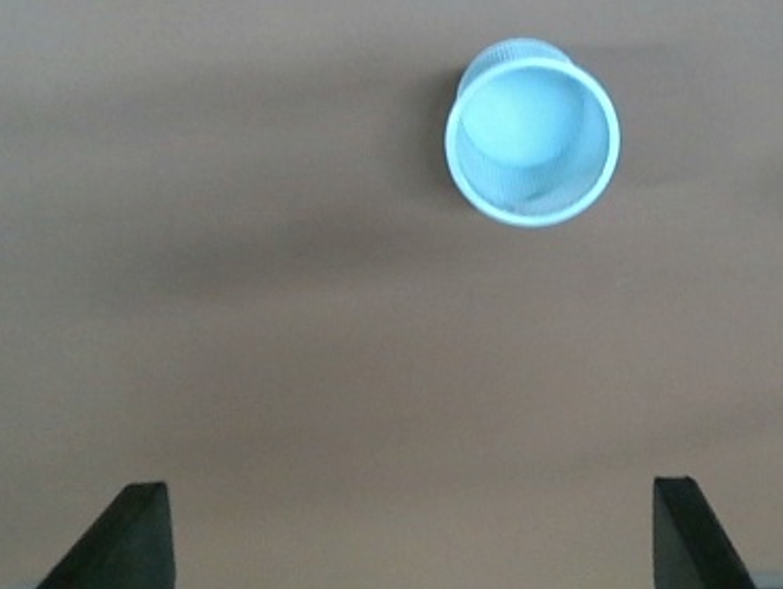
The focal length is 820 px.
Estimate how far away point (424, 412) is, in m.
0.576
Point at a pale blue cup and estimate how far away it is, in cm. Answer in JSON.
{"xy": [534, 132], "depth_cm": 51.4}
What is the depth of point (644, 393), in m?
0.571
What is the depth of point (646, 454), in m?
0.585
